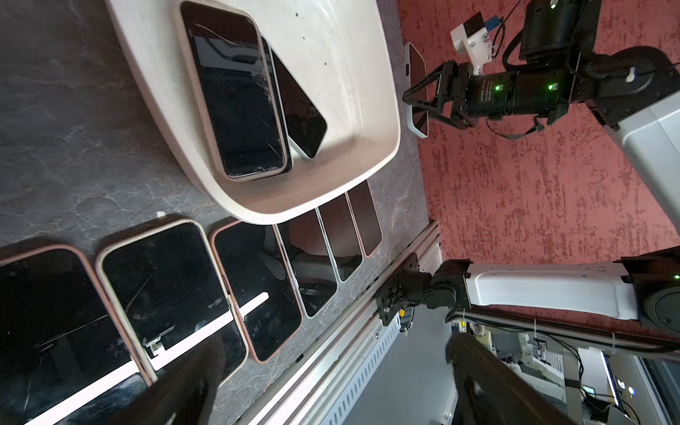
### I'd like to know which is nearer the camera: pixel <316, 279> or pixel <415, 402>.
Pixel <316, 279> is in front.

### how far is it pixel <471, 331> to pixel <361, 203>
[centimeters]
It comes to 80.6 cm.

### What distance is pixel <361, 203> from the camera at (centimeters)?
Estimated at 43.1 cm.

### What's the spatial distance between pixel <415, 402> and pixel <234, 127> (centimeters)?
Around 66.2 cm.

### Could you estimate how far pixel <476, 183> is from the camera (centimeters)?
The camera is 67.6 cm from pixel <476, 183>.

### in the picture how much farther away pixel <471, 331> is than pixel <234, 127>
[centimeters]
Approximately 67.5 cm.

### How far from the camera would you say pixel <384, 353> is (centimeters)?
Somewhere near 47.0 cm.

